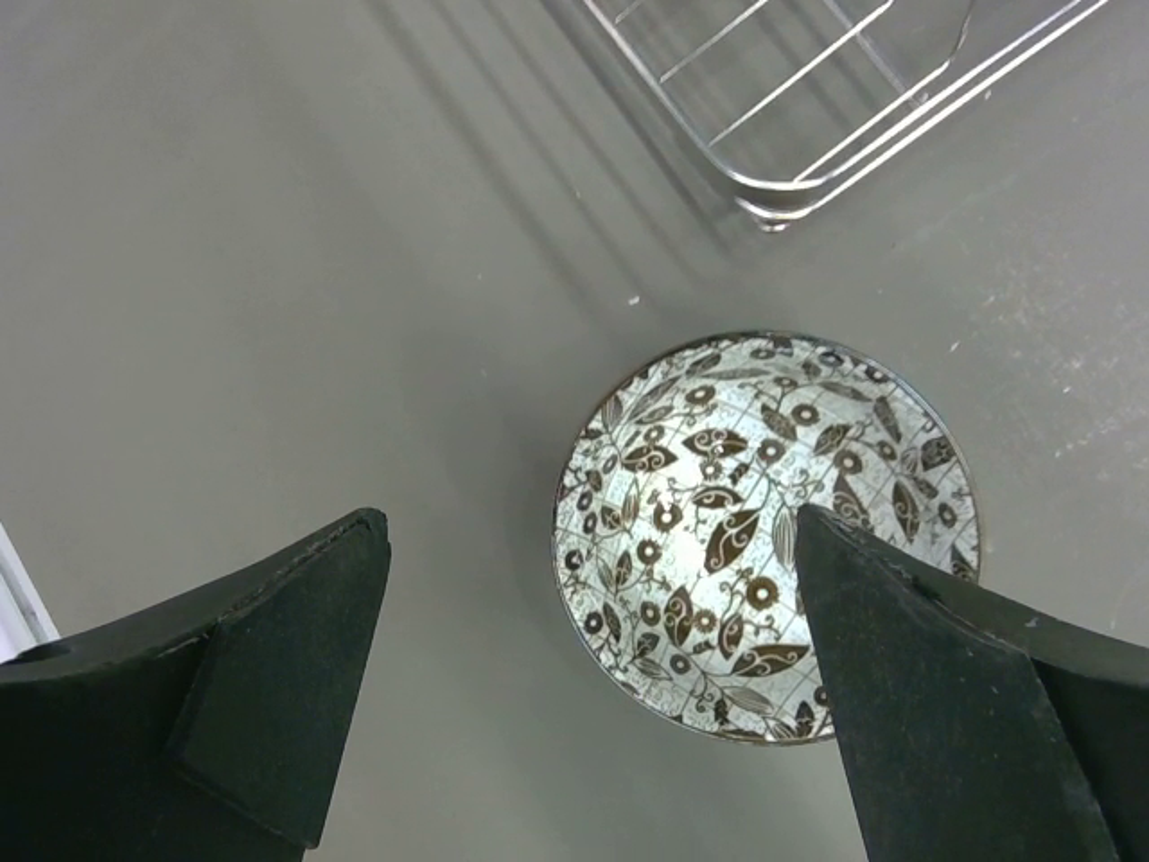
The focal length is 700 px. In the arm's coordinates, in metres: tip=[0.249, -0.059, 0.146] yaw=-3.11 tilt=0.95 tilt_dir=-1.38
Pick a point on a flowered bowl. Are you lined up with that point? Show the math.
Flowered bowl: at (692, 471)
Spot straight below the gripper: (651, 504)
Gap right in the image ~ 0.013 m
Gap up in the image ~ 0.012 m
Image right, in the arm's axes = (cos(yaw), sin(yaw)) = (cos(-3.11), sin(-3.11)) = (-1.000, -0.032)
Image up, in the arm's axes = (-sin(yaw), cos(yaw)) = (0.032, -1.000)
Move = gap right * image right + gap up * image up = 0.013 * (-1.000, -0.032) + 0.012 * (0.032, -1.000) = (-0.013, -0.012) m
New position = tip + move = (0.249, -0.059) + (-0.013, -0.012) = (0.236, -0.071) m
Distance to move = sqrt((-0.013)**2 + (-0.012)**2) = 0.018 m
Lined up (within 0.02 m)? 0.018 < 0.02, so yes
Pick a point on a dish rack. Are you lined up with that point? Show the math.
Dish rack: at (787, 97)
Spot straight below the gripper: (651, 504)
Gap right in the image ~ 0.049 m
Gap up in the image ~ 0.154 m
Image right, in the arm's axes = (cos(yaw), sin(yaw)) = (cos(-3.11), sin(-3.11)) = (-1.000, -0.032)
Image up, in the arm's axes = (-sin(yaw), cos(yaw)) = (0.032, -1.000)
Move = gap right * image right + gap up * image up = 0.049 * (-1.000, -0.032) + 0.154 * (0.032, -1.000) = (-0.044, -0.156) m
New position = tip + move = (0.249, -0.059) + (-0.044, -0.156) = (0.205, -0.215) m
Distance to move = sqrt((-0.044)**2 + (-0.156)**2) = 0.162 m
Lined up (within 0.02 m)? 0.162 >= 0.02, so no
